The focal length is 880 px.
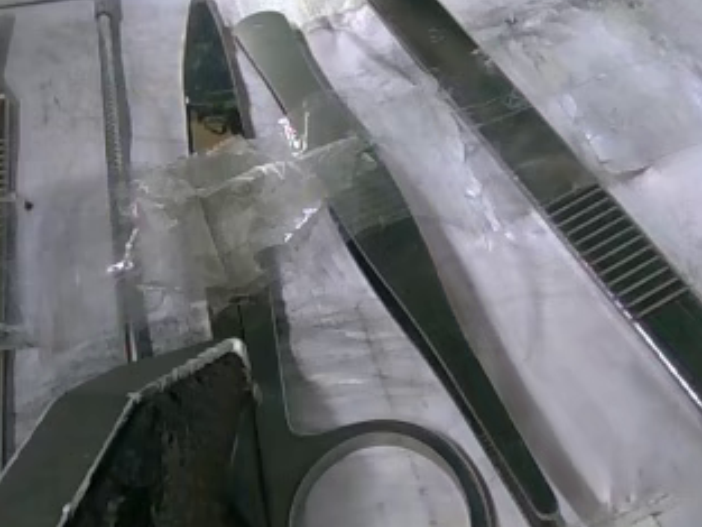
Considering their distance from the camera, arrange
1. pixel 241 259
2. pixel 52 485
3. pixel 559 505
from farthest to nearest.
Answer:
pixel 241 259 → pixel 559 505 → pixel 52 485

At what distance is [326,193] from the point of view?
126mm

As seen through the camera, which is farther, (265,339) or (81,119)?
(81,119)

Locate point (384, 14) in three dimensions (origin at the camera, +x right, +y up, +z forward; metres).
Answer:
(0.006, 0.041, 0.150)

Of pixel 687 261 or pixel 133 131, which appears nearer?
pixel 687 261

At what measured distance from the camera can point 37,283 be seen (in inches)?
4.80

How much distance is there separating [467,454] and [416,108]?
0.059 metres

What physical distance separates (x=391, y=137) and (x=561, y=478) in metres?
0.059

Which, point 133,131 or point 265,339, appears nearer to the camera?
point 265,339

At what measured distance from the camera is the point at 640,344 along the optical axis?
0.338 ft

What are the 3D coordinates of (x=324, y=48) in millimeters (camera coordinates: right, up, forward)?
(-4, 36, 151)

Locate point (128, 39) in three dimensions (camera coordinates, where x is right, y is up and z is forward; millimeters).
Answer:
(-37, 38, 159)

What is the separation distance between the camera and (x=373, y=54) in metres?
0.147

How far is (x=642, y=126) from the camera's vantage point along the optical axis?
0.124 meters

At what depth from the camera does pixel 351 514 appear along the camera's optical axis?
97 millimetres

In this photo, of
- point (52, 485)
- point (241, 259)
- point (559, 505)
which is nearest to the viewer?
point (52, 485)

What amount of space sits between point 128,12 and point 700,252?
109mm

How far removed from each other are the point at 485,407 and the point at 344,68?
68 mm

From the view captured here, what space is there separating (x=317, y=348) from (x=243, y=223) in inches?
0.90

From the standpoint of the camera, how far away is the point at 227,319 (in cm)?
11.4

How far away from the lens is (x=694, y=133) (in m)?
0.122

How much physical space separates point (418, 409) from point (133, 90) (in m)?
0.077

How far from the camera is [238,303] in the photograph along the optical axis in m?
0.116
